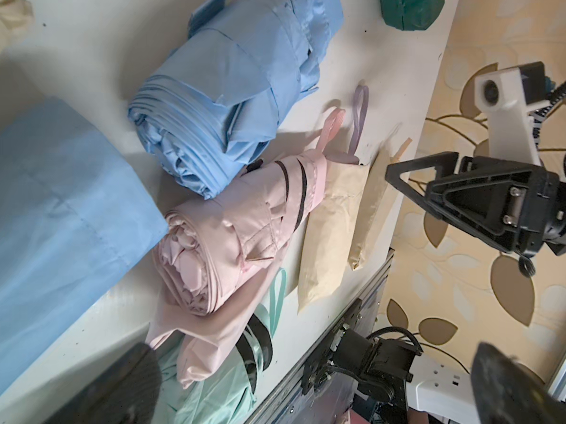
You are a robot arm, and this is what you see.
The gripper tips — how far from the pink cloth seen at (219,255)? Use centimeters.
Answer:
Around 9.6 centimeters.
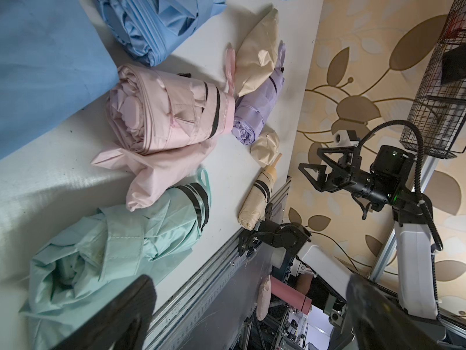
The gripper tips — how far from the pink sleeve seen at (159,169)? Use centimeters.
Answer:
Around 11.1 centimeters.
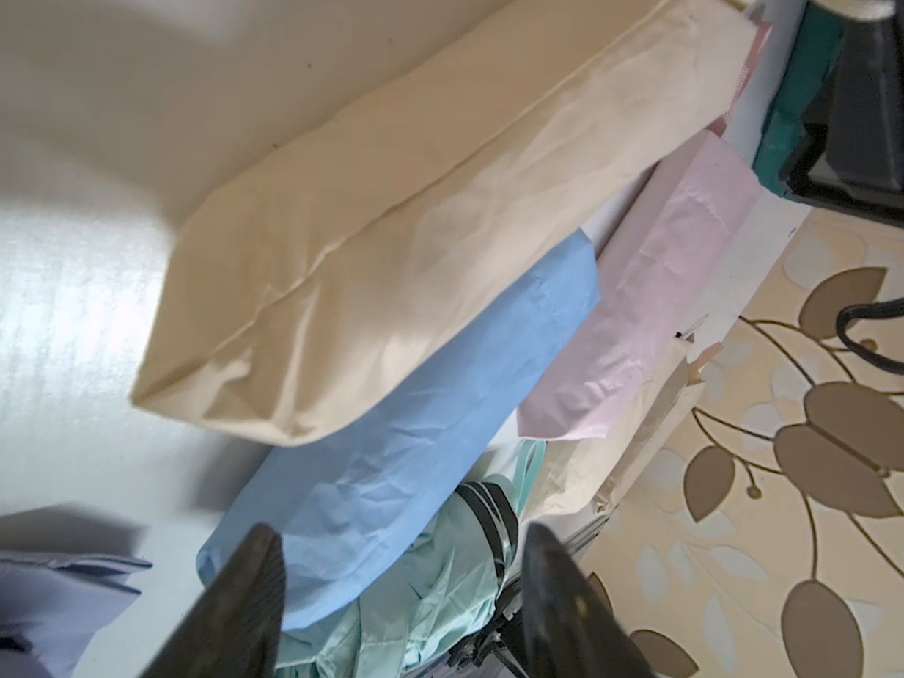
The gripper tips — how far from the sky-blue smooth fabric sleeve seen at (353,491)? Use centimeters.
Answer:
Around 5.3 centimeters.
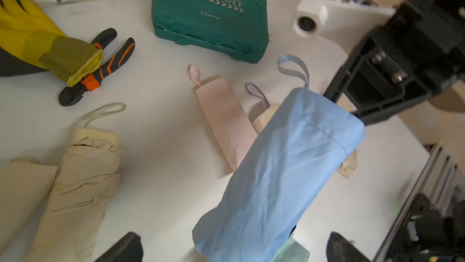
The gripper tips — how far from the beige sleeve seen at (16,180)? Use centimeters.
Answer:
Around 29.1 centimeters.
